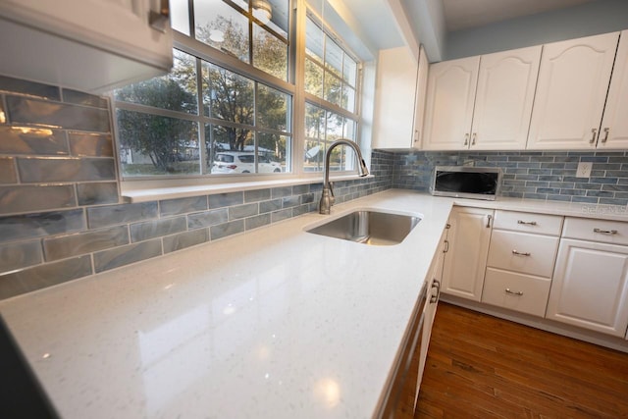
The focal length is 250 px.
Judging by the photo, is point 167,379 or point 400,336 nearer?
point 167,379

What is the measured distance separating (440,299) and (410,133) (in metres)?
1.46

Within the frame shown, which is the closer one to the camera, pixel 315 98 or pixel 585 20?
pixel 315 98

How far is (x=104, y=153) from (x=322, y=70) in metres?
1.41

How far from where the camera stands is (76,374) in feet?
1.07

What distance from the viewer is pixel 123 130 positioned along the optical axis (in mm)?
714

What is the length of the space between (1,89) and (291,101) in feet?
3.51

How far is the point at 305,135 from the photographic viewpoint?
1521mm

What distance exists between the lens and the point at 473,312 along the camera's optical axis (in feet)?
6.64

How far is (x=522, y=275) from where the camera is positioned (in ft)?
5.92

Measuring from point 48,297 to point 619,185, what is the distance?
3167mm

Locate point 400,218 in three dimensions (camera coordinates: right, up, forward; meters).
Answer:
(0.53, -0.05, 1.52)

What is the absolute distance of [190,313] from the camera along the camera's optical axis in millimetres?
472

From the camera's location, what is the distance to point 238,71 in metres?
1.03

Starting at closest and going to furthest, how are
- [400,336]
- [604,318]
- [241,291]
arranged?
[400,336] < [241,291] < [604,318]

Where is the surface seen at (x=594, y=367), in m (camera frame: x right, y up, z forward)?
(1.68, -0.95, 1.48)

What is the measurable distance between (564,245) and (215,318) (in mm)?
2211

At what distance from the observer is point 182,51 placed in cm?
85

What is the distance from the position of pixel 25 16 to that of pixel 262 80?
96cm

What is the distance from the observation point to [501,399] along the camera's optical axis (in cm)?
124

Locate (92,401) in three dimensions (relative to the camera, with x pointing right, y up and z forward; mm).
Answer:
(-258, -225, 288)

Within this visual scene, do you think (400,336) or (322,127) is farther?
(322,127)

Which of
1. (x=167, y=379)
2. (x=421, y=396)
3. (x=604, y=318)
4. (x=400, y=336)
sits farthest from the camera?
(x=604, y=318)
